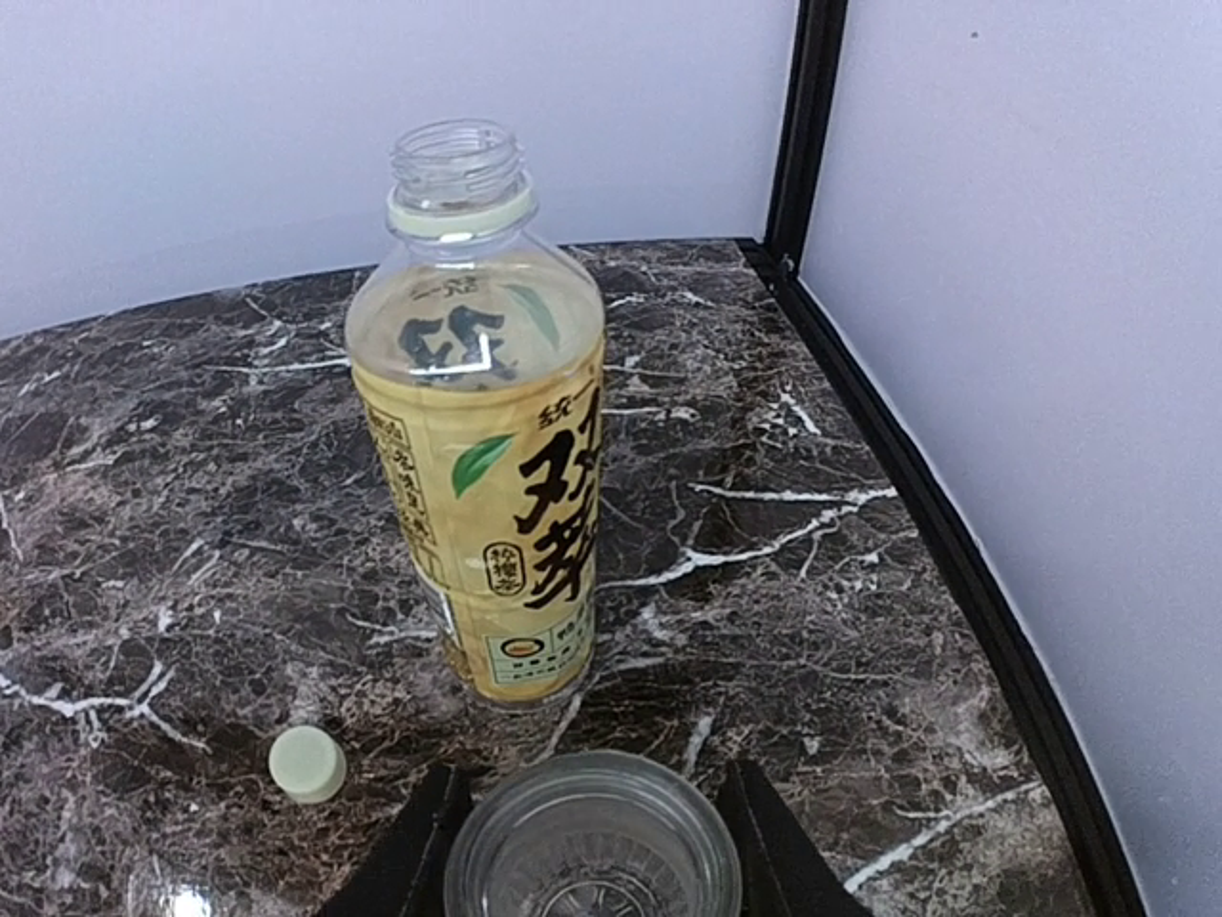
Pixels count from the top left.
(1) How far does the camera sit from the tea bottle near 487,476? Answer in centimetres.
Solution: 14.7
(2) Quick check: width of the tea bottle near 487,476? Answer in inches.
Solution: 2.2
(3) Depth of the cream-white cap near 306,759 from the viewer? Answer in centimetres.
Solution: 22.0
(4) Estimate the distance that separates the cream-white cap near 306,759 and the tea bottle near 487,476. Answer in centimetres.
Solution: 16.0
